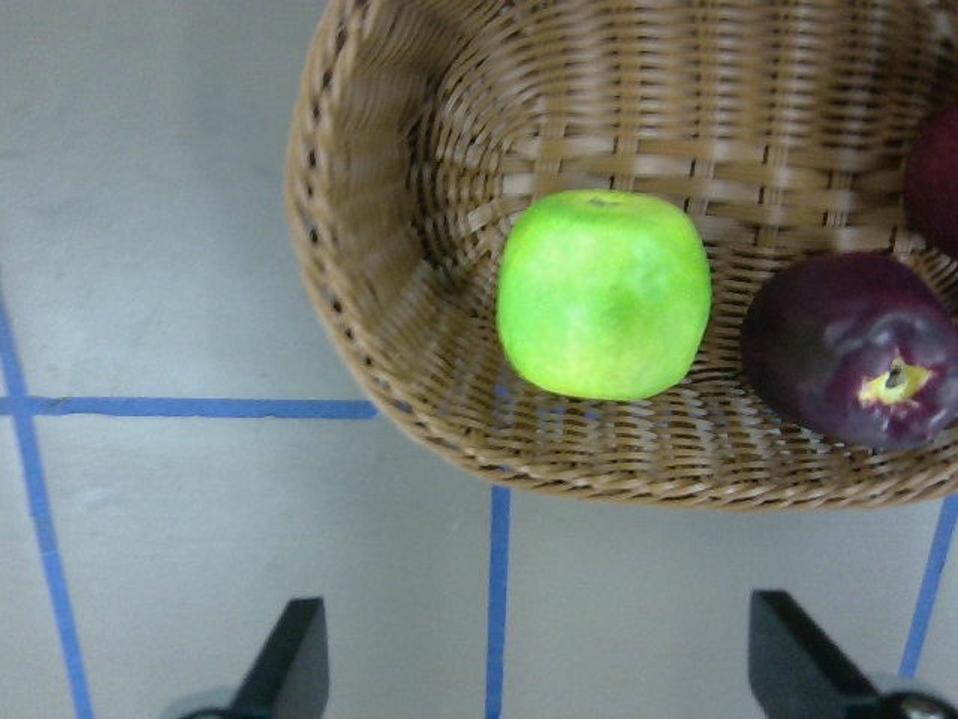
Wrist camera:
Q: What side-to-side motion aligns the claw with the green apple at pixel (603, 307)?
A: 3.1 centimetres to the right
Q: sideways + vertical offset from gripper axis to the dark maroon apple at pixel (849, 343)
A: 12.5 centimetres to the right, then 5.2 centimetres up
Q: What direction, left or right, puts the gripper in line with the wicker basket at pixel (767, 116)?
A: Right
Q: how far ahead along the gripper direction is the green apple at pixel (603, 307)
A: 9.3 centimetres
Q: From the hand camera, give the green apple at pixel (603, 307)'s vertical offset from the gripper centerline.
A: 6.6 centimetres up
